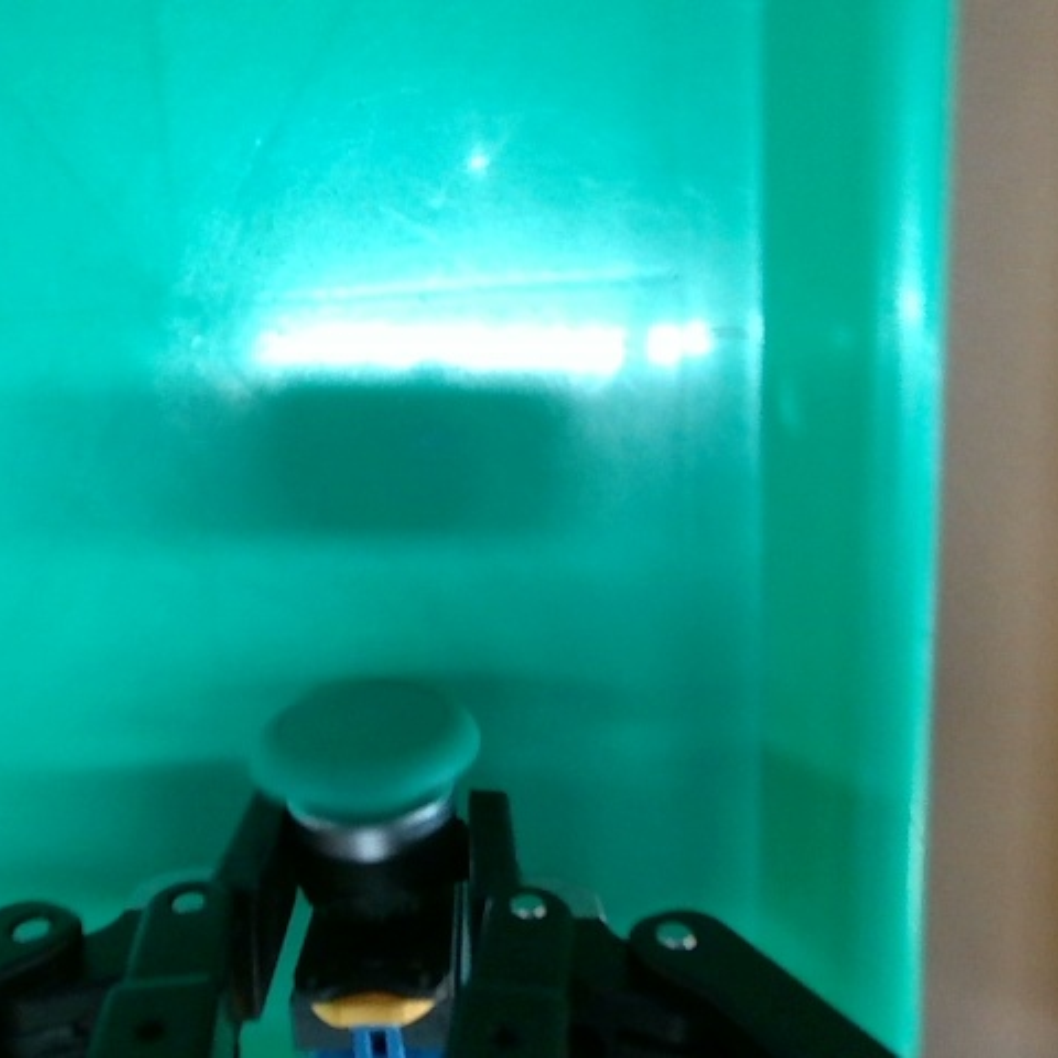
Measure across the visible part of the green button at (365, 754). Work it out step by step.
Real size ≈ 3.6 cm
Edges: (259, 750), (475, 759)
Size in pixels = √((475 - 259)² + (759 - 750)²) = 216 px
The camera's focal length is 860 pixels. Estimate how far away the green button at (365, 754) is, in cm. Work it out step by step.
Depth = focal length · real size / size in pixels = 860 · 3.6 / 216 = 14.3 cm
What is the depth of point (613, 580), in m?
0.161
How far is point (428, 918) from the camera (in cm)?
13.6
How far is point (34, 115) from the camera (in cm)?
15.0
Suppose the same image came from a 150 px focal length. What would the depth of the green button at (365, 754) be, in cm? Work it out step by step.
Depth = focal length · real size / size in pixels = 150 · 3.6 / 216 = 2.5 cm
